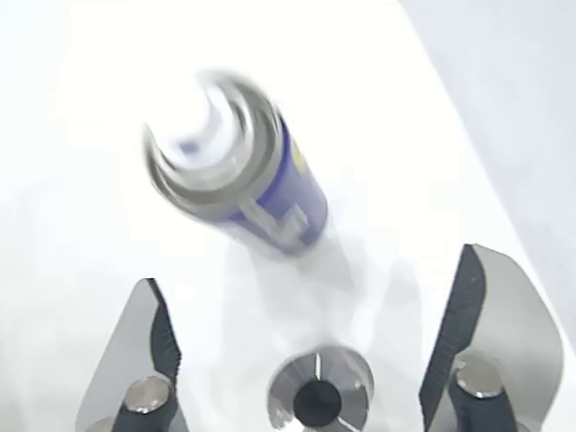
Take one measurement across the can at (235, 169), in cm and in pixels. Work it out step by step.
True size ~ 4.3 cm
Opposite edges: (215, 224), (265, 94)
Apparent size = sqrt((265 - 215)**2 + (224 - 94)**2) = 139 px
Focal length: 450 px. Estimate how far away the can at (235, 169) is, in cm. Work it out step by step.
Distance = focal length * true size / apparent size = 450 * 4.3 / 139 = 13.9 cm
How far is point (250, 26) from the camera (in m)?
0.239
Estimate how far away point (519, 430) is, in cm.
7.8
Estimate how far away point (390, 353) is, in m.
0.208
